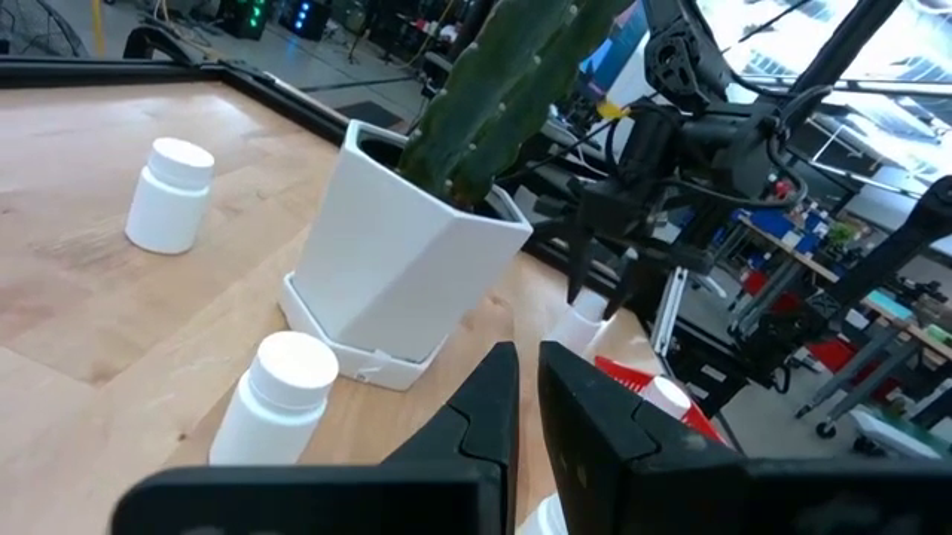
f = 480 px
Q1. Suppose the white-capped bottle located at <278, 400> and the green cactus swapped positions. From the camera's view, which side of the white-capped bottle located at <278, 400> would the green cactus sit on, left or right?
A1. Left.

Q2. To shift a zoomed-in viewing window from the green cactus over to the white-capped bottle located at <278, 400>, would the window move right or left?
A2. Left.

